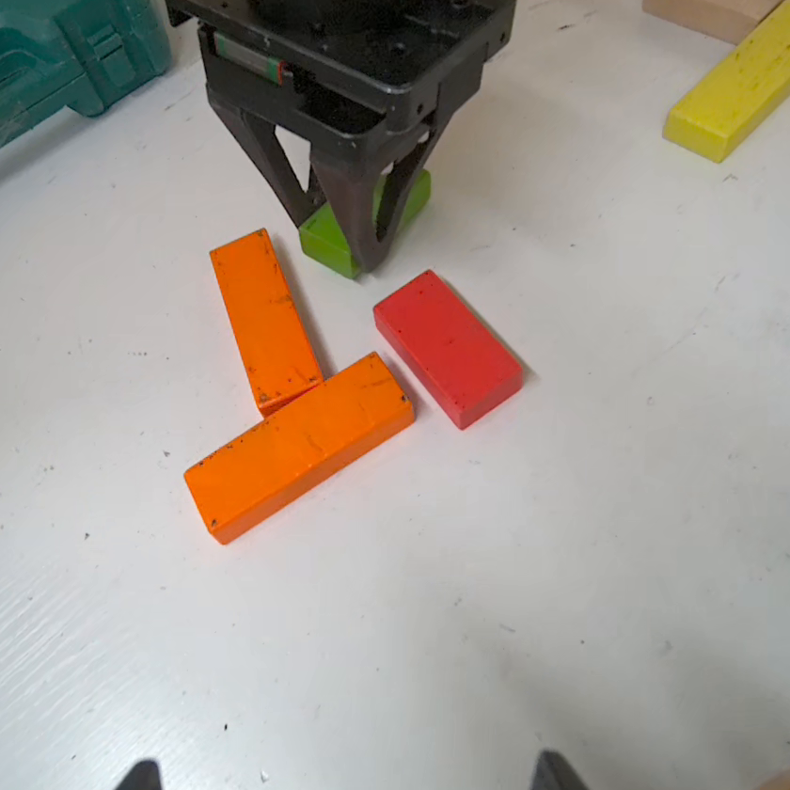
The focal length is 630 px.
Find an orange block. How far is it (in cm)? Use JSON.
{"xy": [325, 431], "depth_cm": 24.2}
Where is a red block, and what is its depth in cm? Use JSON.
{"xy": [432, 328], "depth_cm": 25.3}
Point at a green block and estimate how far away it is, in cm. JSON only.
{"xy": [312, 227], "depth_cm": 28.3}
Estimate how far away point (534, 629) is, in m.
0.21
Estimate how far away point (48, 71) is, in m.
0.35
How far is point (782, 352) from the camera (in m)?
0.24
